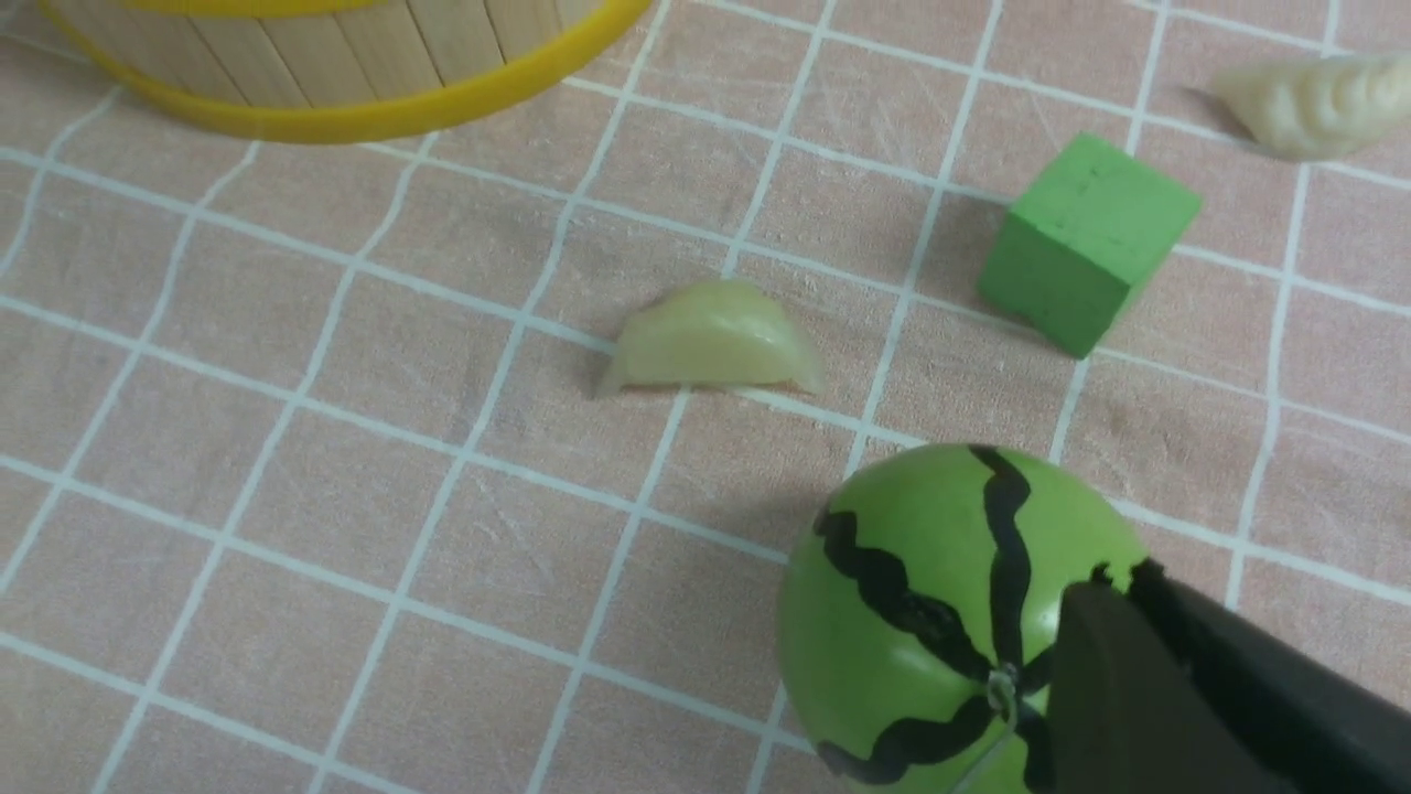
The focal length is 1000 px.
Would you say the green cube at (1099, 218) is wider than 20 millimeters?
Yes.
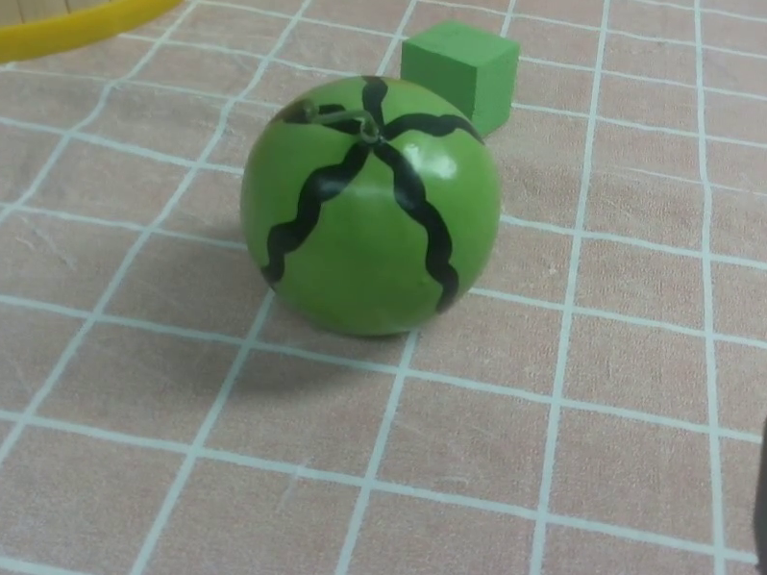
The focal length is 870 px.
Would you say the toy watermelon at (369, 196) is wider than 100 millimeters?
No.
